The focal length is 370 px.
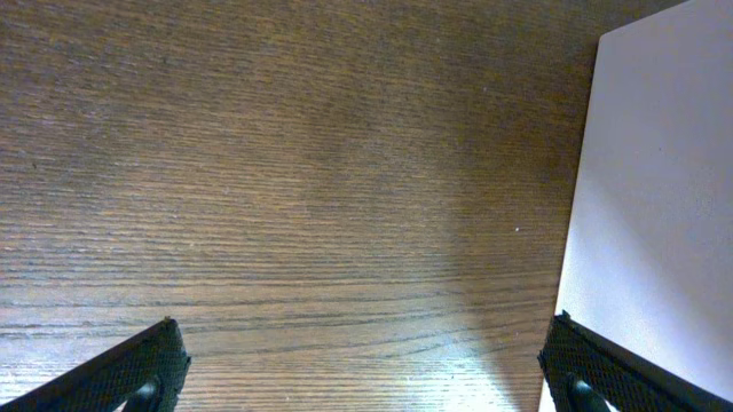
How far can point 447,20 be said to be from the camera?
0.148 metres

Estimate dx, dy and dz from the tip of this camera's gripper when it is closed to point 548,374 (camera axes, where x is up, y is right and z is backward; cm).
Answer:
(-0.9, 4.7, 0.1)

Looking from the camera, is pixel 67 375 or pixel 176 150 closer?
pixel 67 375

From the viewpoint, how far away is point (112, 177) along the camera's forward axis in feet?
0.436

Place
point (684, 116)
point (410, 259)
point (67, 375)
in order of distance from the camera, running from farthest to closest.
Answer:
point (410, 259), point (684, 116), point (67, 375)

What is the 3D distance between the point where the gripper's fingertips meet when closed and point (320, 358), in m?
0.070

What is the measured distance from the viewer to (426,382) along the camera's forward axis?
16.6 cm

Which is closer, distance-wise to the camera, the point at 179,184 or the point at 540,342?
the point at 179,184

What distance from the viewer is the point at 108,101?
13.0cm

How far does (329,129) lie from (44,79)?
0.098m

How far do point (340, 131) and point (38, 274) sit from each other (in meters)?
0.121

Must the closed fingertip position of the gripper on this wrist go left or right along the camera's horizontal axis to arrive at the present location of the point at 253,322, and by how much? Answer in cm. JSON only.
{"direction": "left", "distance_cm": 4.5}

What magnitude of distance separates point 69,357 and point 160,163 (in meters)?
0.081

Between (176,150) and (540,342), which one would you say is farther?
(540,342)

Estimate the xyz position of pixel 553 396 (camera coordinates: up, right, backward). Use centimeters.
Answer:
(-4.7, 4.6, -9.0)

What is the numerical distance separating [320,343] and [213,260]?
0.181ft

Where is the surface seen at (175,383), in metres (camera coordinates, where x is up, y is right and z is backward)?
(-0.044, -0.048, -0.091)

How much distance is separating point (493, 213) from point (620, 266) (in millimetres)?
51

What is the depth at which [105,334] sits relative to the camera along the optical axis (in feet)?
0.456

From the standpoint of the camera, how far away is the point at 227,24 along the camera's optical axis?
13.4cm

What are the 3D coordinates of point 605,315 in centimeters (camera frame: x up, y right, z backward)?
(-4.3, 9.3, -14.5)

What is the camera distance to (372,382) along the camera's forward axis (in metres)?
0.162

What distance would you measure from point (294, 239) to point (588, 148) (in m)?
0.131

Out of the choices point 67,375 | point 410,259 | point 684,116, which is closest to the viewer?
point 67,375

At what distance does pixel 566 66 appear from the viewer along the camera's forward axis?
16.0 centimetres

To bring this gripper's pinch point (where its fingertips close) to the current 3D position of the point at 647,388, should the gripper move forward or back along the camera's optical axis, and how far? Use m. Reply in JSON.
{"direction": "back", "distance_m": 0.034}

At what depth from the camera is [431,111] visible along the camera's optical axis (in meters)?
0.151
